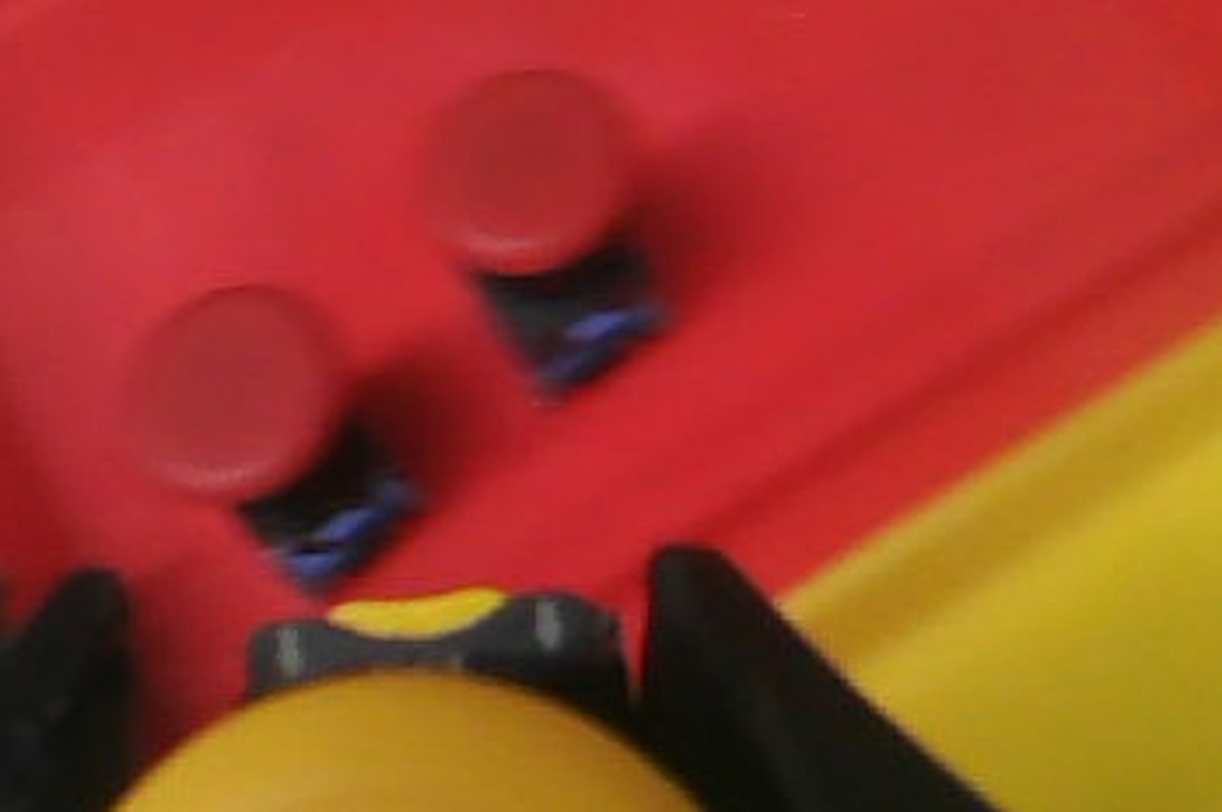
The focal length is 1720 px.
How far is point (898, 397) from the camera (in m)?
0.345
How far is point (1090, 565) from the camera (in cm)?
32.7
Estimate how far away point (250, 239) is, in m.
0.386
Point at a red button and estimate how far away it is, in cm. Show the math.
Location: (530, 169)
Edge pixels: (425, 173), (632, 173)
Span in pixels = 632 - 425 = 207 px
Actual span ~ 3.5 cm
Distance = focal length * actual span / span in pixels = 1720 * 3.5 / 207 = 29.1 cm
